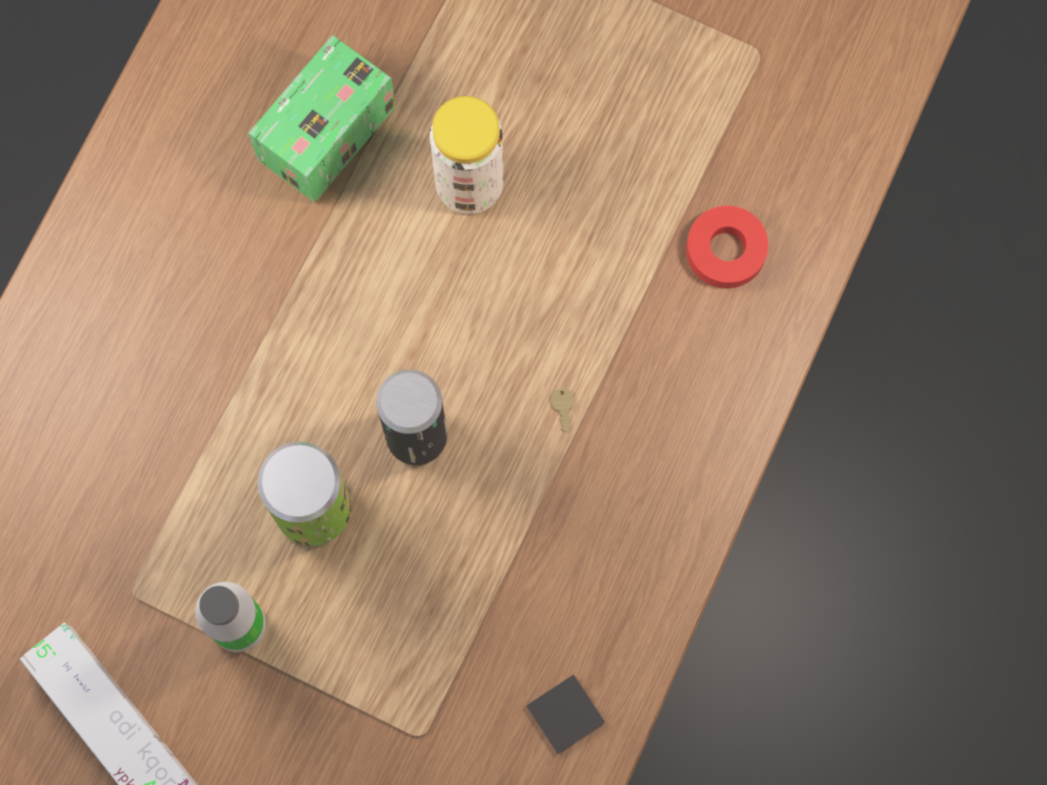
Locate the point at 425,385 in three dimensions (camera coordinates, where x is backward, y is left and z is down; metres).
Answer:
(-1.673, 0.079, -0.005)

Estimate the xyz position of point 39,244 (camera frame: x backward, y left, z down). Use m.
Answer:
(-1.844, 0.428, -0.131)

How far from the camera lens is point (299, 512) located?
1.660 m

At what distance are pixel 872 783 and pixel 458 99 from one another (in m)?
1.091

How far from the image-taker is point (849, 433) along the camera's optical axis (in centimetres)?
252.5

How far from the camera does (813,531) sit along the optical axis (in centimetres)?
249.7

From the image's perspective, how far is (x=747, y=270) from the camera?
1.820m

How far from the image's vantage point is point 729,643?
2.465 meters

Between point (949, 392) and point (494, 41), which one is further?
point (949, 392)

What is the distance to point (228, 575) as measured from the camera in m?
1.771

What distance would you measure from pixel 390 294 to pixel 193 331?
0.575 feet

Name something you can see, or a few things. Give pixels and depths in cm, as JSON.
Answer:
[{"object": "bottle", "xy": [230, 617], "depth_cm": 164.3}]

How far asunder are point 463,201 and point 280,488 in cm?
31.7

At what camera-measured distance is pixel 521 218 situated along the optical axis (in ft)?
6.062

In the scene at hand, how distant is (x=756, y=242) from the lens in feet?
5.991

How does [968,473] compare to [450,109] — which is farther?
[968,473]

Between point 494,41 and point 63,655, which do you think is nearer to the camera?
point 63,655

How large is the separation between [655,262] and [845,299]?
0.779 metres
